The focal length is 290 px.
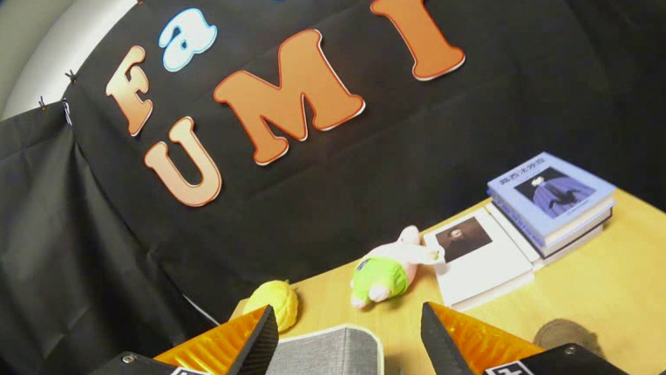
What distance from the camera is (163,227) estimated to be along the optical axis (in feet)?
3.219

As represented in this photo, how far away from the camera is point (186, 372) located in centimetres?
6.6

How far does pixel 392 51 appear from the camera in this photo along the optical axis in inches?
26.43

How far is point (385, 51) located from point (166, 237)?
1081mm

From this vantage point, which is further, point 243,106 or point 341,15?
point 243,106

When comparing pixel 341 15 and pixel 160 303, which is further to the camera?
pixel 160 303

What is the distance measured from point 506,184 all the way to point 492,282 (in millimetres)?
243

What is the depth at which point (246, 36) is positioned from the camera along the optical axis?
0.711m

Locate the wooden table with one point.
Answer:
[636,293]

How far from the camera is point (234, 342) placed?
10.2cm

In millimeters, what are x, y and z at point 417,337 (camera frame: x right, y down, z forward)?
(141, 293, 407)

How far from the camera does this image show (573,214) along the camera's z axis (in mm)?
316

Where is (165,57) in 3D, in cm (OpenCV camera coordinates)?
(-58.7, -51.2, 76.8)

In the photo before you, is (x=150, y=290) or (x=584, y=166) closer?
(x=584, y=166)

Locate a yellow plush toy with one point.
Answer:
(274, 301)

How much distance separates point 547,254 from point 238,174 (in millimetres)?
833

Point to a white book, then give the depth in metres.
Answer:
(479, 258), 0.460 metres

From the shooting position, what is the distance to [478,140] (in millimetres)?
715

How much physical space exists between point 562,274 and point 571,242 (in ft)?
0.202

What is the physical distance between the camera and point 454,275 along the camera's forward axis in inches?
18.11
